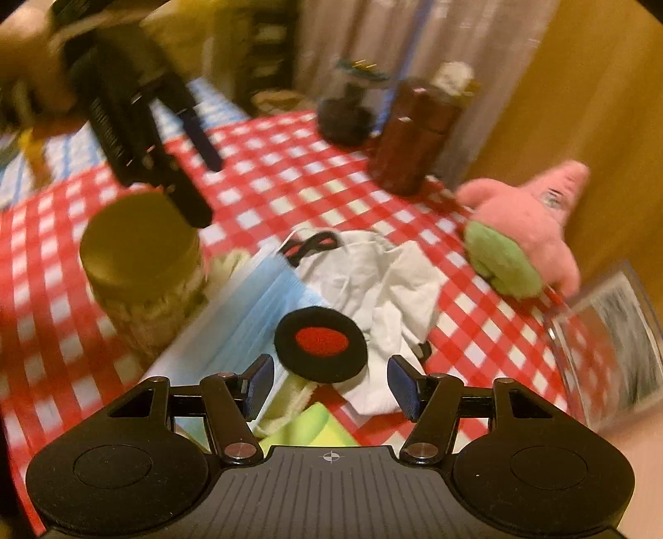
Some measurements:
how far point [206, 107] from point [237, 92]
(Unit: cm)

roughly 89.5cm

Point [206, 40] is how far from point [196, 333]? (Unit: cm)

roughly 187.8cm

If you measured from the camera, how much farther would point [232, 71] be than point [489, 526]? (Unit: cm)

roughly 161.8cm

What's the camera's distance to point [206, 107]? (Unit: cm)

roughly 112.0cm

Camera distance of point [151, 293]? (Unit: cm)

roughly 18.0cm

